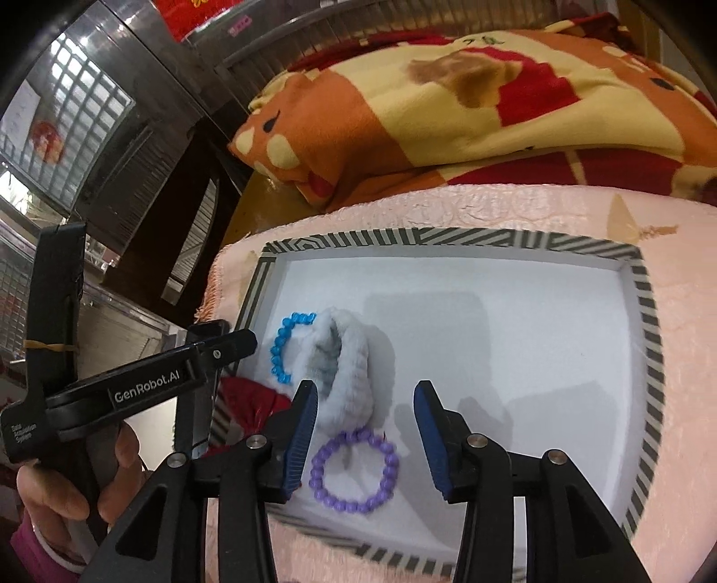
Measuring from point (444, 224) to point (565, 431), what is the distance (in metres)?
0.179

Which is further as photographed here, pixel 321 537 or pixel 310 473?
pixel 310 473

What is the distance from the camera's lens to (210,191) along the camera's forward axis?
444 mm

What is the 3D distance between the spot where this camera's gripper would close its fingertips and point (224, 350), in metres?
0.083

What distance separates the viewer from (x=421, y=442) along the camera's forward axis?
0.559 feet

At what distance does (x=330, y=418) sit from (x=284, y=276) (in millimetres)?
165

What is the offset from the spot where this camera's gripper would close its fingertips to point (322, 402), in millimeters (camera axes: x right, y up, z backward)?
(-24, -14, -30)

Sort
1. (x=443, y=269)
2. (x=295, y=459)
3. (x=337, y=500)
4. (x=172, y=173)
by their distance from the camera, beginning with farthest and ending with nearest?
1. (x=172, y=173)
2. (x=443, y=269)
3. (x=337, y=500)
4. (x=295, y=459)

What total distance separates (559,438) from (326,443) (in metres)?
0.168

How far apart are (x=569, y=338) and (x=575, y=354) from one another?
0.012 meters

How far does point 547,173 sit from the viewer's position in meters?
0.182

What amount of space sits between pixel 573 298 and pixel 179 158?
56.8 cm

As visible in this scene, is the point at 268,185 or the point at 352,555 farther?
the point at 268,185

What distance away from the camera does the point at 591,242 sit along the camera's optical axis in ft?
0.458

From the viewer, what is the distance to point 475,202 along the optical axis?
193 millimetres

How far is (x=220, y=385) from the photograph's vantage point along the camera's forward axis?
207mm

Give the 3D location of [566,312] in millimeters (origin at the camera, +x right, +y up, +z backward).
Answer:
(150, 4, -161)

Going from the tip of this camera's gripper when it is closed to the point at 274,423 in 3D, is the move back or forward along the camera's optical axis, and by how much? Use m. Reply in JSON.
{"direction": "back", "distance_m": 0.039}

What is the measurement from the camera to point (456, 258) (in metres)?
0.208

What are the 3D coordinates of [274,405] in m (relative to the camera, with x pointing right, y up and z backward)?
(-0.071, -0.072, -0.210)

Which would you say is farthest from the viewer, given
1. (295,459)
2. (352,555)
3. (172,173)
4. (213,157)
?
(213,157)

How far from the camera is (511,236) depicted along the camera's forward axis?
0.551ft

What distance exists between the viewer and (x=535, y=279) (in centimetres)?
17.8

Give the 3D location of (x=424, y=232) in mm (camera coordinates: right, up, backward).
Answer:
(46, 62, -191)

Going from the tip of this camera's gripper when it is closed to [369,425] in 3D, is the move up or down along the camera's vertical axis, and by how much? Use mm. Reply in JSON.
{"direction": "down", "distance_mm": 41}

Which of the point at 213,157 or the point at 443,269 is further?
the point at 213,157

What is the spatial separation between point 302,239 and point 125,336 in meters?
2.008
